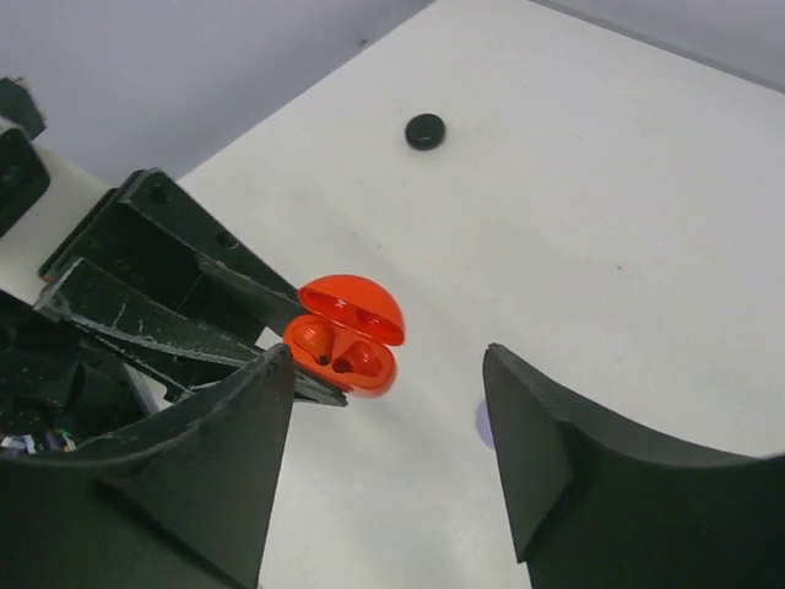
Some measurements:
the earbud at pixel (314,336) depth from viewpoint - 0.190 m
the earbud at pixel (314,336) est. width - 0.017 m
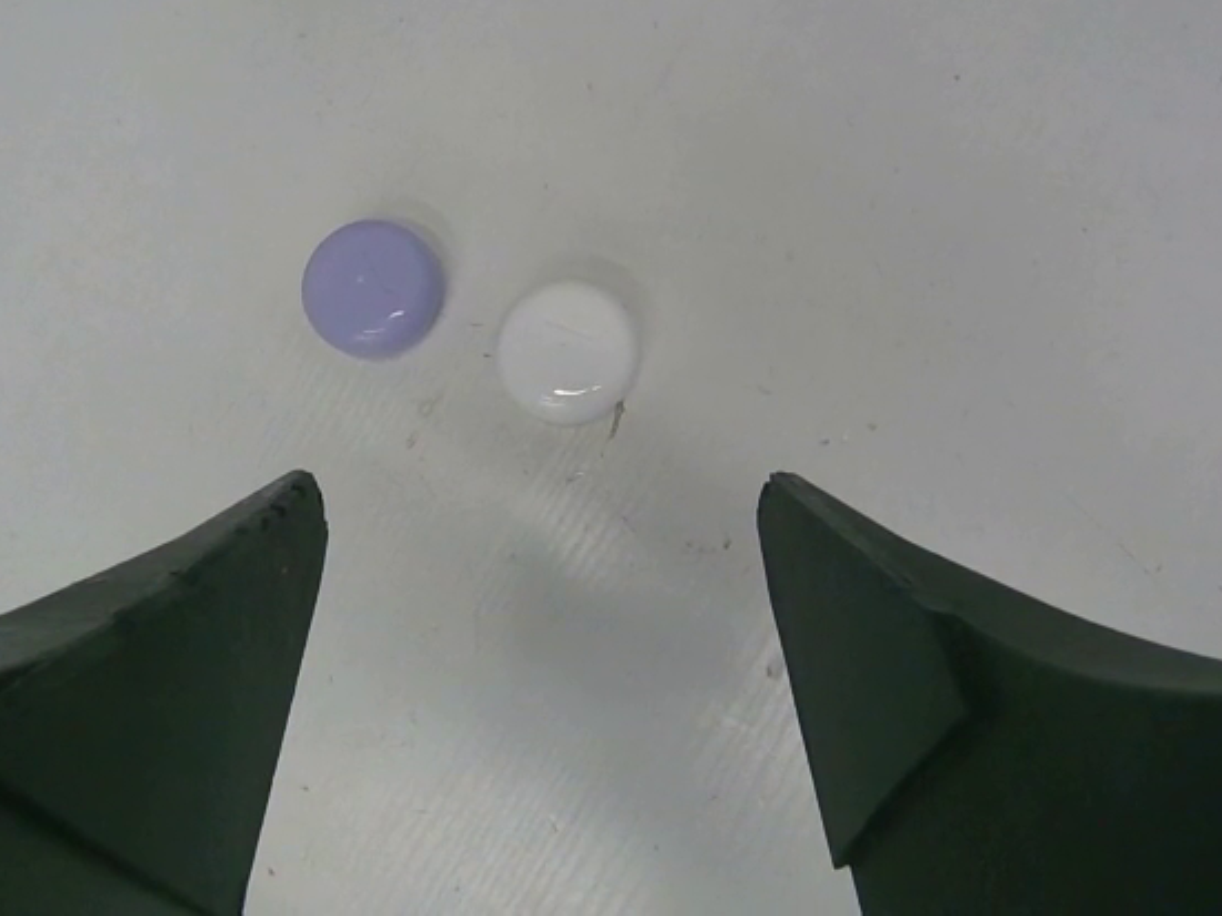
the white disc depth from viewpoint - 0.291 m
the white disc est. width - 0.047 m
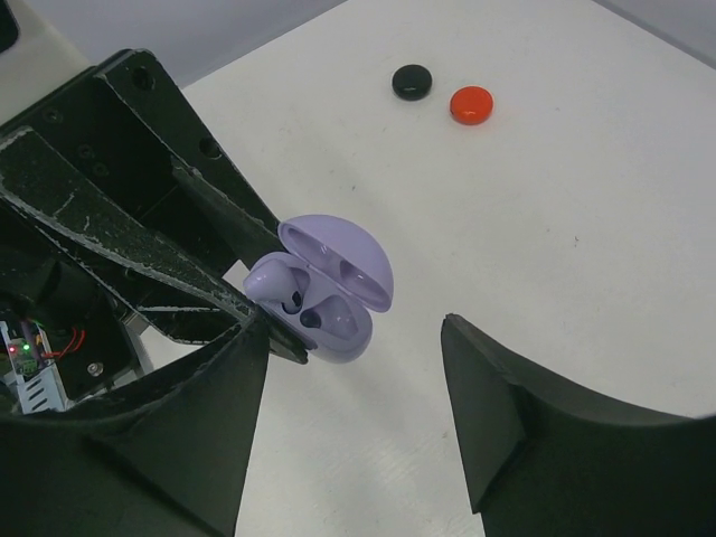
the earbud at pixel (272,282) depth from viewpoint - 0.146 m
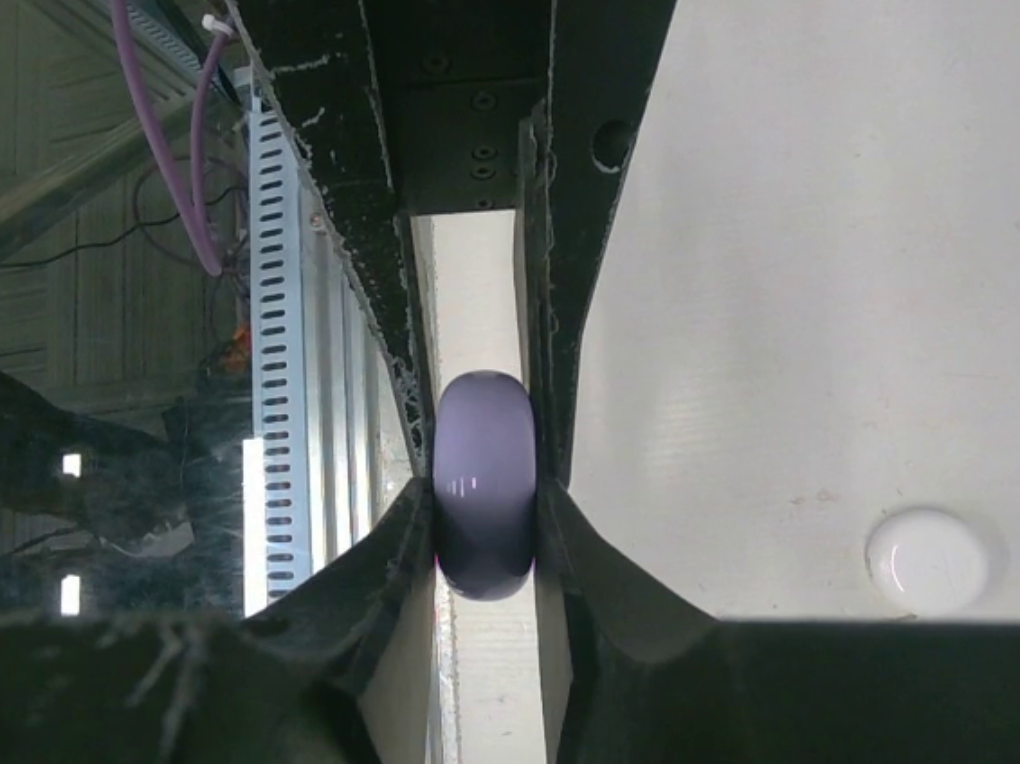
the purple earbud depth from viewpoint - 0.136 m
